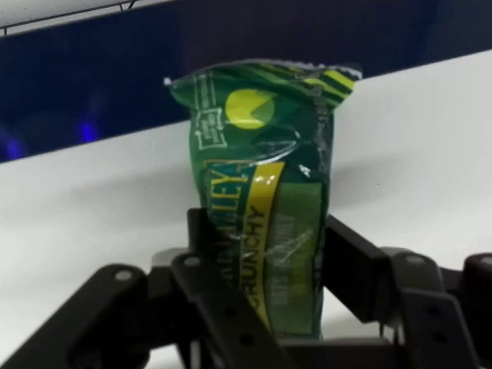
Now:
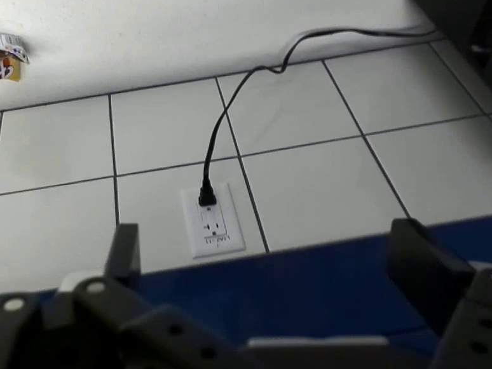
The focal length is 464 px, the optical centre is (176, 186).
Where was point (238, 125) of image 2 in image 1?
hidden
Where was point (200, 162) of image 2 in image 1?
hidden
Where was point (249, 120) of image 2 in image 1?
hidden
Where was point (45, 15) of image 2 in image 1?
out of view
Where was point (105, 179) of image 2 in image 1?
hidden
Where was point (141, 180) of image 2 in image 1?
hidden
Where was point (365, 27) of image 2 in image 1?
out of view
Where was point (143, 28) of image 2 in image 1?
out of view
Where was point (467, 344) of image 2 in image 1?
on the gripper
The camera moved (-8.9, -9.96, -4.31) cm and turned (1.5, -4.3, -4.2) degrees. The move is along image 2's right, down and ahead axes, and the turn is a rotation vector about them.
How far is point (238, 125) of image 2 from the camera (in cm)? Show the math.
Match in image 1: hidden, so can't triangulate
Estimated depth ≈ 79.6 cm
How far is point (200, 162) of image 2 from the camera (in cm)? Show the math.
Match in image 1: hidden, so can't triangulate
Estimated depth ≈ 75.3 cm
